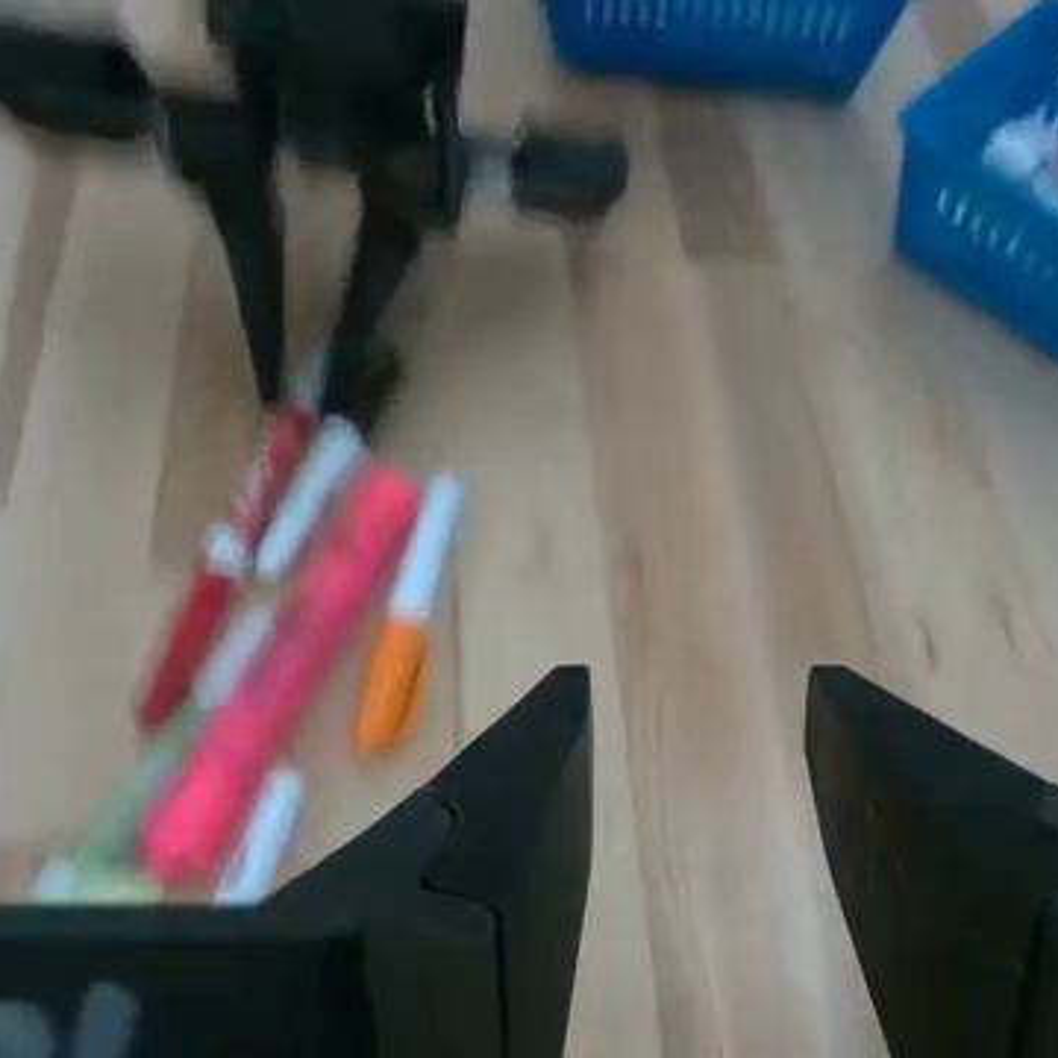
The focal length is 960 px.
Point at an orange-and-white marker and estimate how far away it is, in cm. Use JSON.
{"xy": [401, 662], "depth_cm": 25.7}
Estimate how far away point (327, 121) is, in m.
0.28
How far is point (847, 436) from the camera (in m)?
0.32
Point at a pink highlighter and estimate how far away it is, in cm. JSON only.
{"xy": [198, 818], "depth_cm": 22.9}
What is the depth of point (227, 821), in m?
0.24
